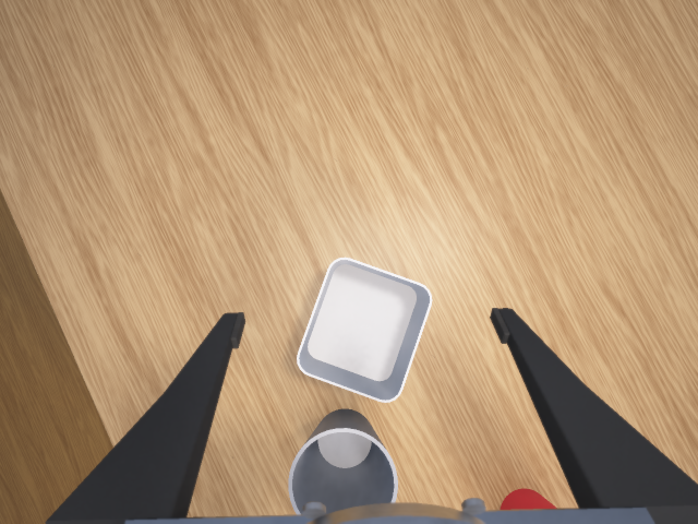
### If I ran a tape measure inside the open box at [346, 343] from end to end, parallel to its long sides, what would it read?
Approximately 0.10m.

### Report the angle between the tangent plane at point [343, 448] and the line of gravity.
Approximately 90 deg.

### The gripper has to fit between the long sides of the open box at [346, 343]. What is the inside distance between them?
Approximately 0.09m.

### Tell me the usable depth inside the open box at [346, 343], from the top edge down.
Approximately 0.07m.

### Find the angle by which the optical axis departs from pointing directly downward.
Approximately 4 deg.

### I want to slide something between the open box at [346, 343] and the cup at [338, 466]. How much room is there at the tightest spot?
Approximately 0.02m.

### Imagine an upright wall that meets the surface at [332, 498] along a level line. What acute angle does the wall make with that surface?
Approximately 8 deg.

